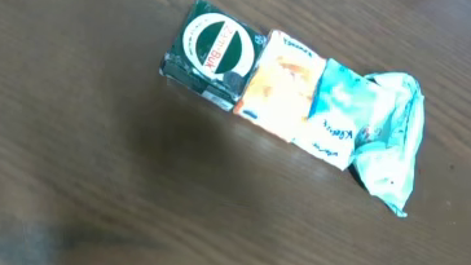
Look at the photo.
Prompt: Would a finger opening of 6 in be too small for the green pack located at column 208, row 61? Yes or no?
Response: No.

Prompt: Measured from the green pack located at column 208, row 61, is the teal tissue packet located at column 361, row 132 up or down in the camera frame?
Response: Down.

Prompt: The teal tissue packet located at column 361, row 132 is the target. Which way does the green pack located at column 208, row 61 have to move in the image to reach it, right or left?
Response: Right.

